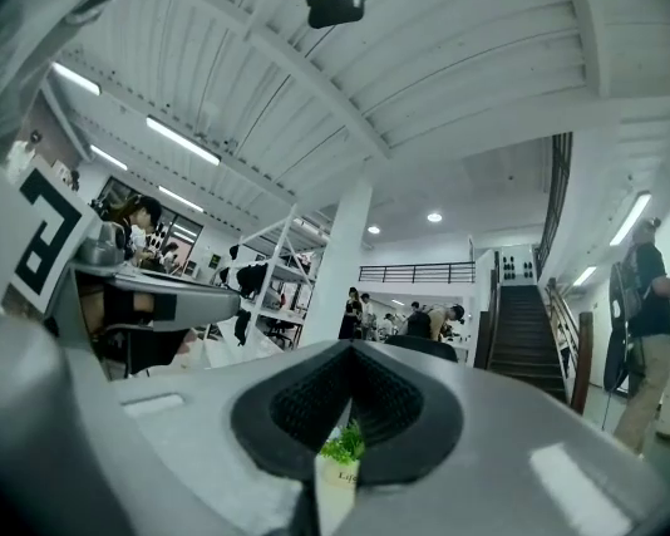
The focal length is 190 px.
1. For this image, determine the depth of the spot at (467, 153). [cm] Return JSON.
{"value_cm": 119.2}
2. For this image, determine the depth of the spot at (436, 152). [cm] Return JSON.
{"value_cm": 134.4}
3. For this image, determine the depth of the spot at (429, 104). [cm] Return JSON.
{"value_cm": 113.1}
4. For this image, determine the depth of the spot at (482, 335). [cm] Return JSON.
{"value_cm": 208.3}
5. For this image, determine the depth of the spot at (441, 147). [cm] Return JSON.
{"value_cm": 130.9}
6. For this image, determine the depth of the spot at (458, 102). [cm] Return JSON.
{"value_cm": 100.7}
